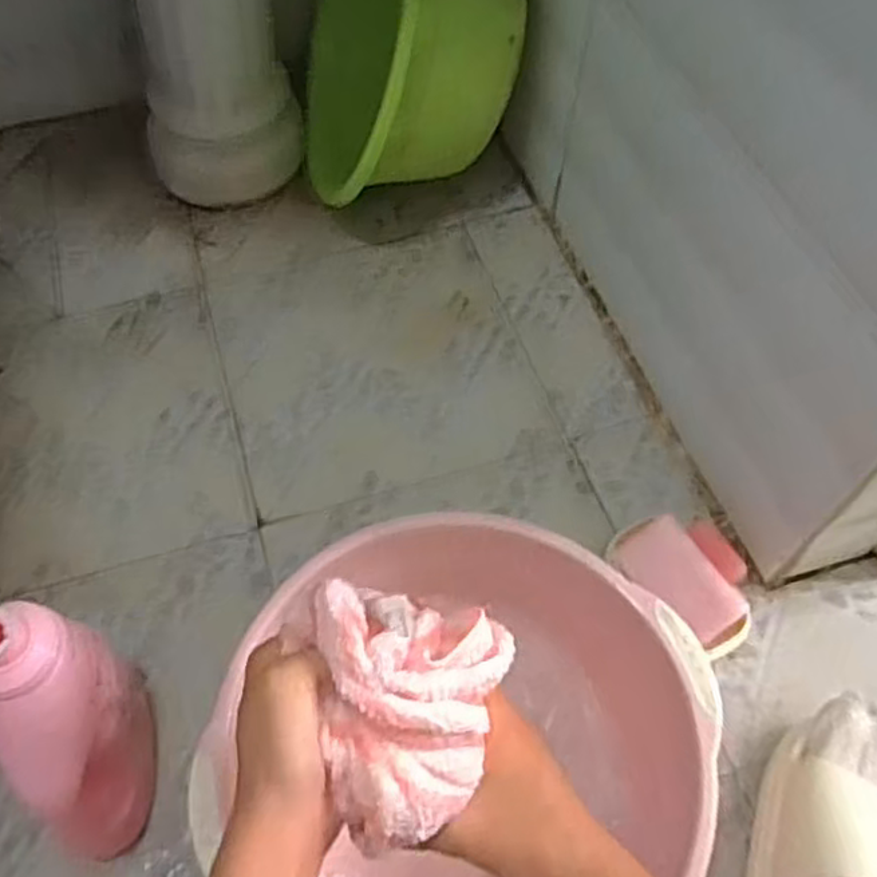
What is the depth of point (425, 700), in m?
0.36
